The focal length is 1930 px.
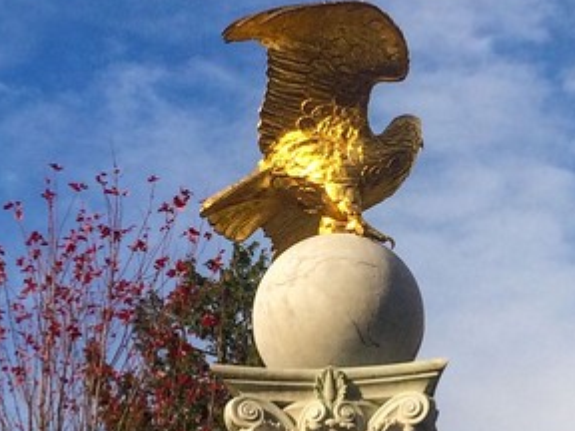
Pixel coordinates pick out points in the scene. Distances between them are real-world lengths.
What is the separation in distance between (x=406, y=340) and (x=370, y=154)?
1.27 metres

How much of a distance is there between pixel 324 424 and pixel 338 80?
226 cm

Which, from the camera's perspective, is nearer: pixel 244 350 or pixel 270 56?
pixel 270 56

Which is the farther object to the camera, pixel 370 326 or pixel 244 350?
pixel 244 350

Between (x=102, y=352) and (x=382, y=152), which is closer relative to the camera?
(x=382, y=152)

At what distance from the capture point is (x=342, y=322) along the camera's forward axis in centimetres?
940

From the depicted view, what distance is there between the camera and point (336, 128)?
34.7ft

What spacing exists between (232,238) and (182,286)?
7966 mm

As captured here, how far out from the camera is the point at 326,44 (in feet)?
34.9

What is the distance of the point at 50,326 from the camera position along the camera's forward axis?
55.9ft

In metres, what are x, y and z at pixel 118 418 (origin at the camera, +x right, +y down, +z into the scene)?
(-1.50, 1.80, 17.13)

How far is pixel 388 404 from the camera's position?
9233 millimetres

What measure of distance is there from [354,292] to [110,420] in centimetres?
801

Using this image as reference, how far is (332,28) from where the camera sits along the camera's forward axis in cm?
1062

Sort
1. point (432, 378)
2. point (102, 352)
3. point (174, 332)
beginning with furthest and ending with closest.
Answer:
point (174, 332) → point (102, 352) → point (432, 378)

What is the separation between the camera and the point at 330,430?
30.2ft

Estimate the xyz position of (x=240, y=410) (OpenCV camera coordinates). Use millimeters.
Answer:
(-227, 939, 9288)

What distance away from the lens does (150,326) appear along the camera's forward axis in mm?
18690

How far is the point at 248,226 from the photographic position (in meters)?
10.7

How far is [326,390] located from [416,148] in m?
1.83

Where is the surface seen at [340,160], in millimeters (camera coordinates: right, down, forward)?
(286, -297, 10426)

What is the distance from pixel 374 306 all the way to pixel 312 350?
37cm

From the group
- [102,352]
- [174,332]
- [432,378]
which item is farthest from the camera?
[174,332]
